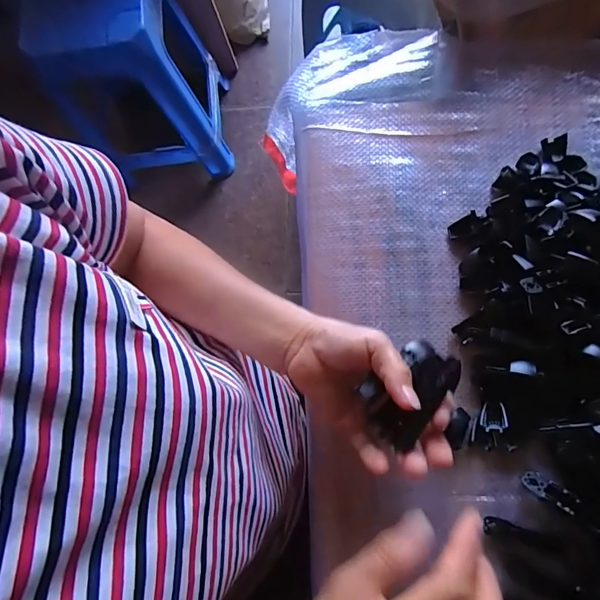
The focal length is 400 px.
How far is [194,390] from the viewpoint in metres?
0.229

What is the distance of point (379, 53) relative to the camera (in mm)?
403

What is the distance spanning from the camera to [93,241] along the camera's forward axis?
0.254m

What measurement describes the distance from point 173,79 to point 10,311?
92.8 centimetres

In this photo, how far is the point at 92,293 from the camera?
0.203m

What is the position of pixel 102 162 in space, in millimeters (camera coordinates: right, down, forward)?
(-126, -89, 275)

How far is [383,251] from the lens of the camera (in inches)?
13.84

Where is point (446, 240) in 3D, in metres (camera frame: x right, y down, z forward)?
(0.131, -0.052, 0.347)

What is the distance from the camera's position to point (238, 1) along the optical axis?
1.272 metres

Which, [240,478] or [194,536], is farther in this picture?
[240,478]

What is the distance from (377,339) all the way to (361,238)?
11.9 centimetres

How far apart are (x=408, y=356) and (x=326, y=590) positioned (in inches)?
6.01

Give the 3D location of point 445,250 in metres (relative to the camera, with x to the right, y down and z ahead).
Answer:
(0.130, -0.044, 0.346)

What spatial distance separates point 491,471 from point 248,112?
1.269 meters

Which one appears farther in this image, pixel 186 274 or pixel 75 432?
pixel 186 274

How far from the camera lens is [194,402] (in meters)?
0.226

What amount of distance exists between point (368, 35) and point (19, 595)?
0.487m

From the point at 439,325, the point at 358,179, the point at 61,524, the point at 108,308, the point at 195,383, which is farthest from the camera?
the point at 358,179

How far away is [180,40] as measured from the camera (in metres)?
1.123

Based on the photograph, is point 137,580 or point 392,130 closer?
point 137,580

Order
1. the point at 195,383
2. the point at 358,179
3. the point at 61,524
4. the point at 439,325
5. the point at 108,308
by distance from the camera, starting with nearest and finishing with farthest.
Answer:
the point at 61,524 → the point at 108,308 → the point at 195,383 → the point at 439,325 → the point at 358,179

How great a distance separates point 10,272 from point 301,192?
250 millimetres

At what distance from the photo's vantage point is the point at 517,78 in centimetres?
36.8
